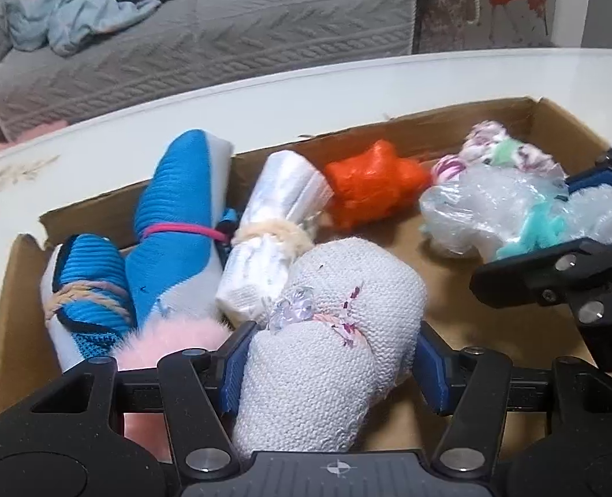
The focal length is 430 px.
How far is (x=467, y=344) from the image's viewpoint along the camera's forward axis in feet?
0.566

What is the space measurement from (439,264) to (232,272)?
0.329 feet

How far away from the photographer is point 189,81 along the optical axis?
930mm

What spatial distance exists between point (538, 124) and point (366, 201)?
0.426 ft

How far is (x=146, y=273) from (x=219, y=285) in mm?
32

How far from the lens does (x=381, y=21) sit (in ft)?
3.060

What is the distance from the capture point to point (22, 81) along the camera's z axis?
32.08 inches

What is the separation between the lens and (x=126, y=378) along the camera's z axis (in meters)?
0.092

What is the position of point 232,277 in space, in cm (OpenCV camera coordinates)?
(-2.9, 1.2, 17.1)

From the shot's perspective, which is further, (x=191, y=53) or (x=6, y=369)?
(x=191, y=53)

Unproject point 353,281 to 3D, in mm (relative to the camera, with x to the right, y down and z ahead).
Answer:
(14, 10, 126)

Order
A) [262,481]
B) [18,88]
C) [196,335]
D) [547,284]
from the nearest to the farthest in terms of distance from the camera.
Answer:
[262,481]
[547,284]
[196,335]
[18,88]

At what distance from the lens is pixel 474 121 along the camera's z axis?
23.2cm

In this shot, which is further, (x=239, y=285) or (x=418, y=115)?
(x=418, y=115)

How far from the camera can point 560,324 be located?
0.171 metres

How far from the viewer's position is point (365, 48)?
97.1 cm

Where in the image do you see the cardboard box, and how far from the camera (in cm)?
(559,321), 17.2 cm

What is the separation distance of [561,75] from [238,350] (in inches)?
16.15
